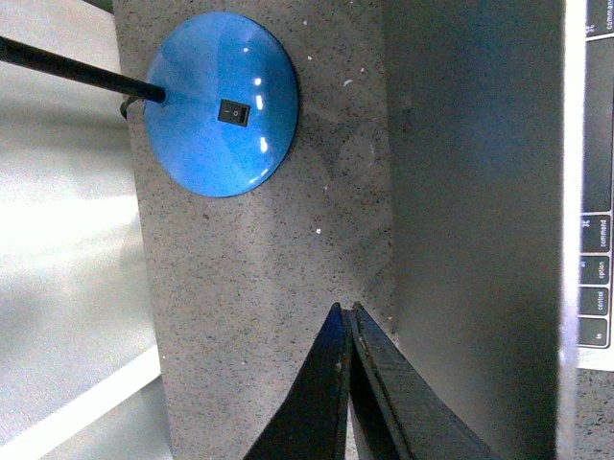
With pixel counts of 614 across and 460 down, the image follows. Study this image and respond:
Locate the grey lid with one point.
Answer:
[470,192]

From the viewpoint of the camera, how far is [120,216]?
1.141 feet

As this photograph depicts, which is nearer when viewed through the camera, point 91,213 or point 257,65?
point 257,65

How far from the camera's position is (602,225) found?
21.5 centimetres

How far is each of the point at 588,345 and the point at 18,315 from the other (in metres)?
0.40

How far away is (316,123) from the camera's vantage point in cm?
27.5

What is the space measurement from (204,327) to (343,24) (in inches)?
10.54

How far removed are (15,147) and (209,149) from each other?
0.14 metres

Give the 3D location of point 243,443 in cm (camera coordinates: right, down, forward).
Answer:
(-5.8, 19.0, 34.8)

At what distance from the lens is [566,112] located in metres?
0.08

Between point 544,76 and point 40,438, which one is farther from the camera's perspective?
point 40,438

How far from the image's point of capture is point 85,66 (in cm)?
22.8

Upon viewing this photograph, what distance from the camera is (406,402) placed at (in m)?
0.07

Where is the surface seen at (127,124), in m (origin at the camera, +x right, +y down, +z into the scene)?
(-0.168, -0.104, 0.355)

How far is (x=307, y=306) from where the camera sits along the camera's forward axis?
30.0cm

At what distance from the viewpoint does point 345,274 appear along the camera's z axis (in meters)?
0.28

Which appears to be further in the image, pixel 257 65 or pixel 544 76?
pixel 257 65

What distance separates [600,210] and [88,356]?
37.4 centimetres
